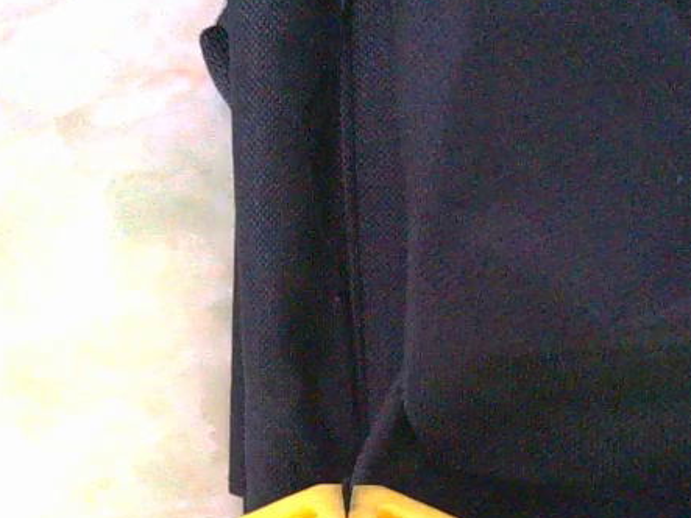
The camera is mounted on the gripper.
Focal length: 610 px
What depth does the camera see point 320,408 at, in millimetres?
It's about 150 millimetres away.
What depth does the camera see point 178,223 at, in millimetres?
It's about 194 millimetres away.
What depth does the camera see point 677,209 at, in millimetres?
It's about 158 millimetres away.
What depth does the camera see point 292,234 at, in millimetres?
It's about 148 millimetres away.
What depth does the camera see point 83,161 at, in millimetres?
It's about 196 millimetres away.
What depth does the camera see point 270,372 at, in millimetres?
It's about 143 millimetres away.
